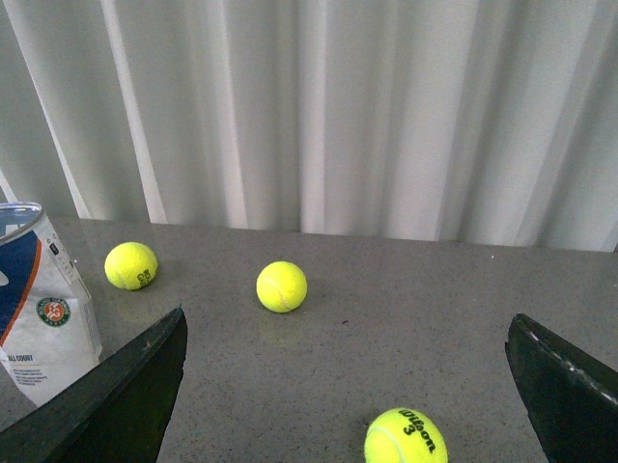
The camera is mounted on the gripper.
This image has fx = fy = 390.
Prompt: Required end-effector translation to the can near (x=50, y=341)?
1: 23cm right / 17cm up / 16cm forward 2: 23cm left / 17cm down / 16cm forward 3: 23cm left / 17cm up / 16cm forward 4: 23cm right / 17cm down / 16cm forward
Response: 2

